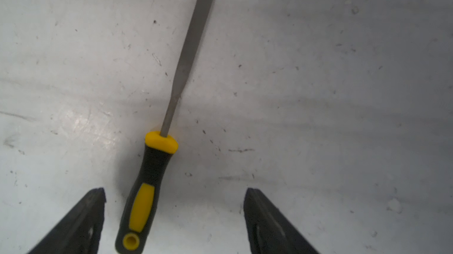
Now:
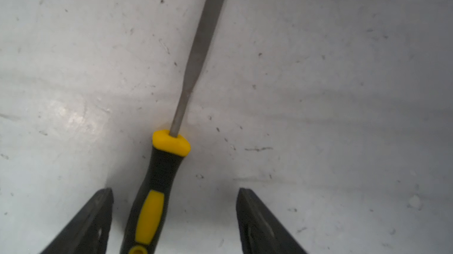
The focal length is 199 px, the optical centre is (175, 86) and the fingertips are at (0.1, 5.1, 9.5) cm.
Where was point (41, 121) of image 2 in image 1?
[52, 122]
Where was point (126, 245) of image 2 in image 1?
[121, 232]
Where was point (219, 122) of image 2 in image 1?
[205, 125]
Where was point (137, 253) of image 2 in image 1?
[131, 240]
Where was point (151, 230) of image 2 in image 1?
[143, 219]
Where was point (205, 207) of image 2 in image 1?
[194, 203]
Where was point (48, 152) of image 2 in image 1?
[58, 149]
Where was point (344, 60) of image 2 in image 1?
[317, 71]
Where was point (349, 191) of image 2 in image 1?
[328, 193]
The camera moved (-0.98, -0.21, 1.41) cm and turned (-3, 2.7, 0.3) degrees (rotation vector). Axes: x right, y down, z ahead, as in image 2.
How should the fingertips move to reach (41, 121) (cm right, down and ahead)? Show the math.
Match in image 1: (52, 122)
Lens distortion: small
With the camera's turn undone = (52, 122) rotated by (3, -2.7, -0.3) degrees = (40, 113)
Disparity in y = 113 − 121 = -8 px, too small to triangulate
Depth by eye ≈ 9.0 cm
Right of the camera = (x − centre x) × depth / focal length = (41 − 175) × 9.0 / 199 = -6.1 cm
Down from the camera = (y − centre y) × depth / focal length = (121 − 86) × 9.0 / 199 = 1.6 cm
From the fingertips = (right, down, depth) − fingertips = (-6.1, 1.6, 9.0) − (0.1, 5.1, 9.5) = (-6.2, -3.5, -0.5) cm
Between the fingers? no
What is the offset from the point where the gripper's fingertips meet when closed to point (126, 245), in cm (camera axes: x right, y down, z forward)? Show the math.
Match in image 1: (121, 232)
Lens distortion: small
With the camera's turn undone = (121, 232) rotated by (3, -2.7, -0.3) degrees = (114, 219)
Disparity in y = 219 − 245 = -26 px
Pixels from centre = 219 − 86 = 133 px
Depth = (focal length × move down − pixels from centre × move ahead) / disparity = (199 × (-0.21) − 133 × 1.41) / (-26) = (-41.79 − 187.53) / (-26) = -229.32 / (-26) = 8.8 cm
Right of the camera ≈ -2.2 cm
Down from the camera ≈ 6.6 cm
From the fingertips = (right, down, depth) − fingertips = (-2.2, 6.6, 8.8) − (0.1, 5.1, 9.5) = (-2.3, 1.5, -0.7) cm
Between the fingers? maybe
